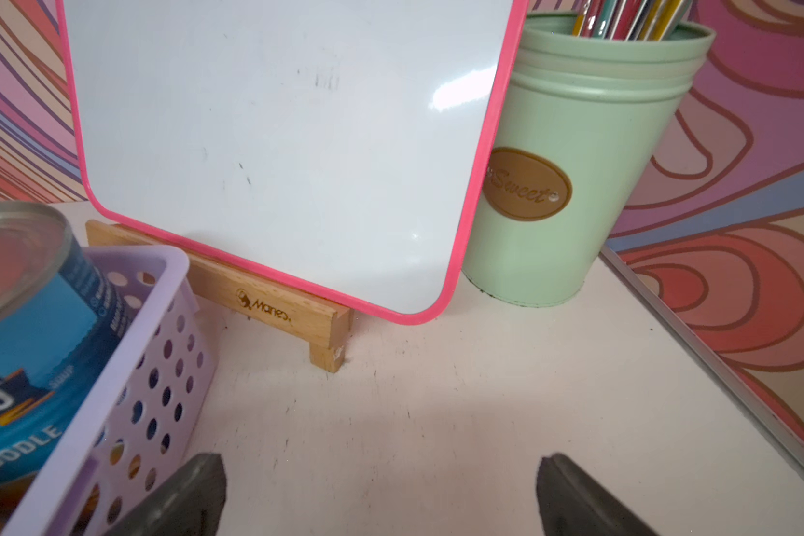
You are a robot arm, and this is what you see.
(1) Starting from the current fingertip position, how should the arm move in the gripper frame to reach the larger blue-label can at pixel (14, 341) in inches? Just the number. Use signs: + is right and down and forward.
Solution: -4.5, -1.2, +0.7
